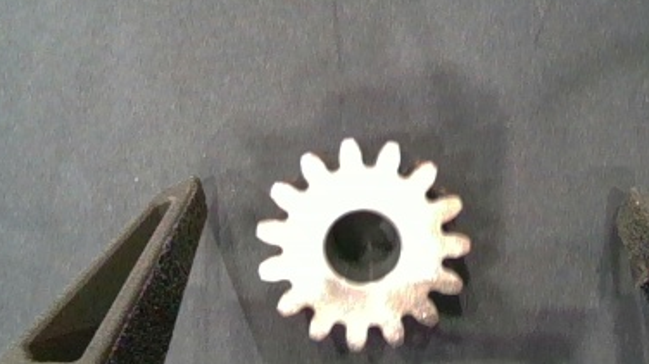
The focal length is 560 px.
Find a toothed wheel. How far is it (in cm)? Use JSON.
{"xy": [363, 242], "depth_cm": 13.5}
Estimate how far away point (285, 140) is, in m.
0.135
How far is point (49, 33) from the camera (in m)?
0.132
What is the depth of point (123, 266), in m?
0.097
